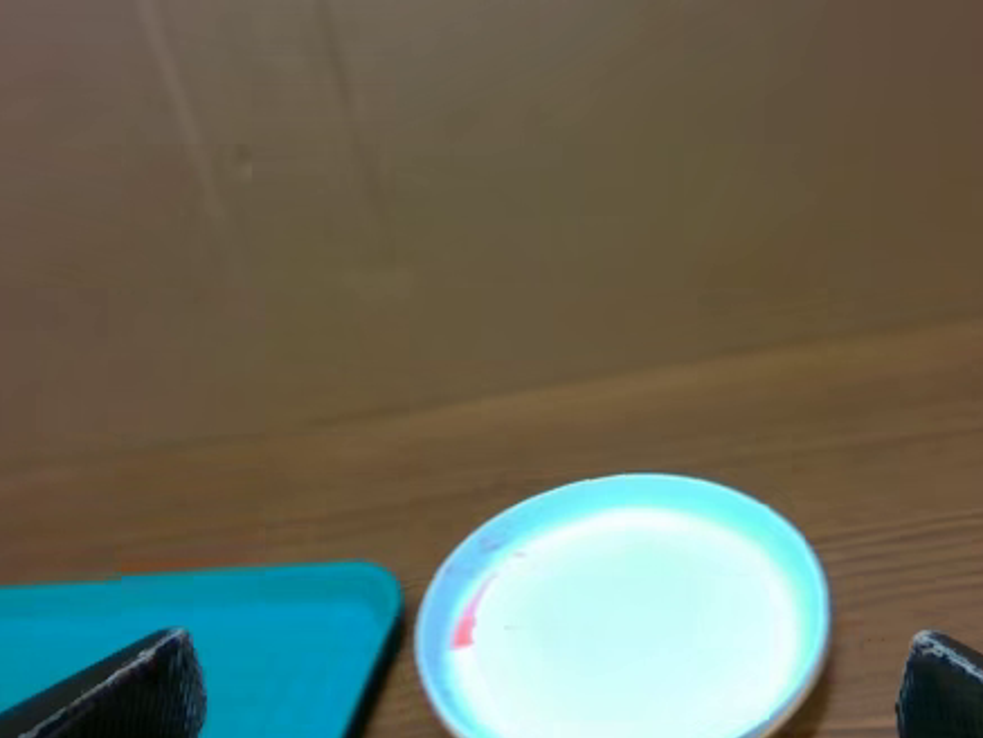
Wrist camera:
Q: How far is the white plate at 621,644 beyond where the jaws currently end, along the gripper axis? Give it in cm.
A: 18.6cm along the approach axis.
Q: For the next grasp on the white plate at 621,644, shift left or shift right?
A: It's right for the white plate at 621,644.
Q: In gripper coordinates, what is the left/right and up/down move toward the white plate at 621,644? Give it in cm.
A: Move the gripper 3.3cm to the right and 16.8cm down.
